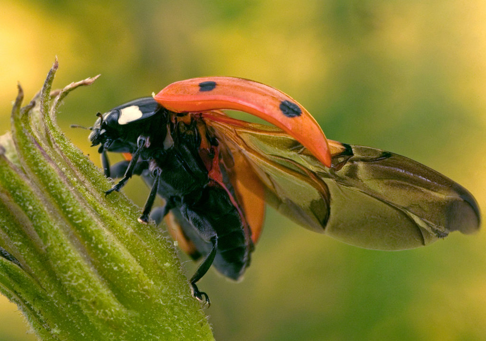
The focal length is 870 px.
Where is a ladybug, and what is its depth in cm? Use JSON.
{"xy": [267, 170], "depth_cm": 2.9}
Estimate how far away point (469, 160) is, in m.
0.034
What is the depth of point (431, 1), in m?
0.036
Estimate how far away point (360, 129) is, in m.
0.034
